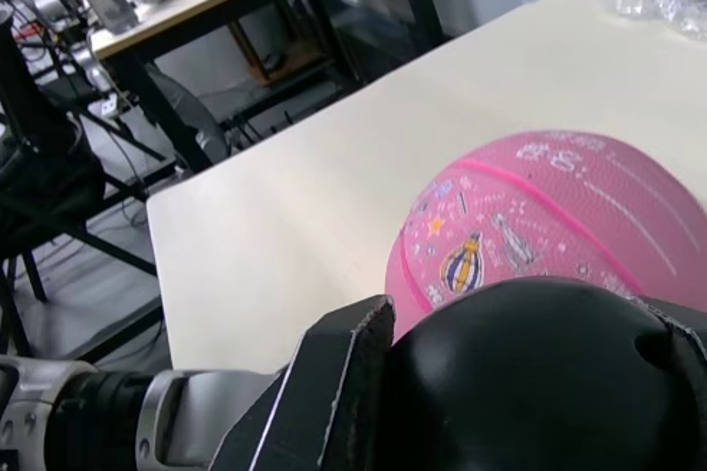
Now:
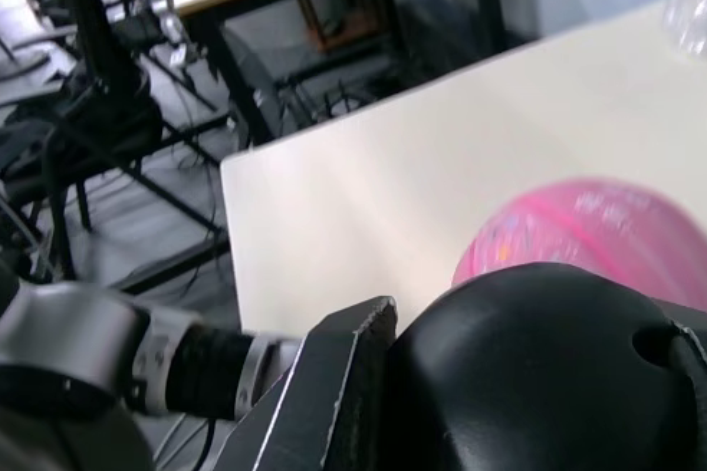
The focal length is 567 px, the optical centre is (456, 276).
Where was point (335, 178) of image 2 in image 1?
[270, 197]
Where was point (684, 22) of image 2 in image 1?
out of view
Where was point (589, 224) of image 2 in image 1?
[535, 175]
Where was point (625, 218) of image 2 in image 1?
[577, 164]
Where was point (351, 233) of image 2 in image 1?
[290, 251]
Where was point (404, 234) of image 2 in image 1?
[348, 244]
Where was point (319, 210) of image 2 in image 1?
[254, 232]
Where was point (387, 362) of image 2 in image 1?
on the gripper
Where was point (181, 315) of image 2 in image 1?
[64, 364]
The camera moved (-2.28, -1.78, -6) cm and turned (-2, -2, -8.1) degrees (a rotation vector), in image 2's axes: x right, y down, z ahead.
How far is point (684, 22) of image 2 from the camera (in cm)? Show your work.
Same point in image 1: out of view, so can't triangulate
Estimated depth: about 73.3 cm
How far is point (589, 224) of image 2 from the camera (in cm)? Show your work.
Same point in image 1: (535, 175)
Lens distortion: small
With the camera's turn undone = (535, 175) rotated by (2, 2, 8.1) degrees = (571, 168)
Parallax in y = 168 - 224 = -56 px
Pixels from centre = 168 - 276 = -108 px
Depth = (focal length * move down - pixels from centre * move ahead) / parallax = (567 * (-1.78) - (-108) * (-6)) / (-56) = (-1009.26 - 648) / (-56) = -1657.26 / (-56) = 29.6 cm
